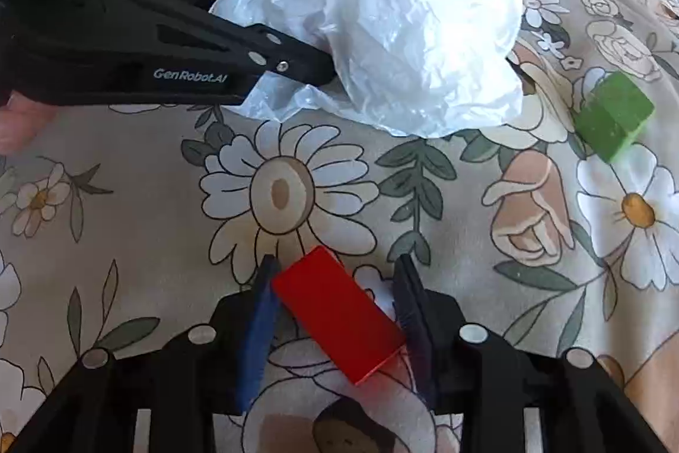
Prompt: Which is closest to the camera between the floral bedspread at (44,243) and the red block at (341,318)? Tell me briefly.
Response: The red block.

Prompt: Check whether the red block at (341,318) measures more than 40 mm from side to side.
Response: no

